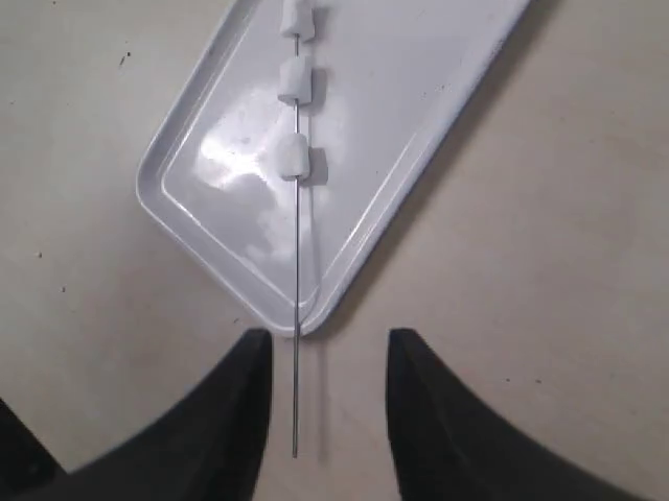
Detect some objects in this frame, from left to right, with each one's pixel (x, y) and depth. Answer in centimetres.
white marshmallow: [293, 151]; 32.2 cm
white marshmallow: [296, 74]; 33.5 cm
white tray: [391, 79]; 30.1 cm

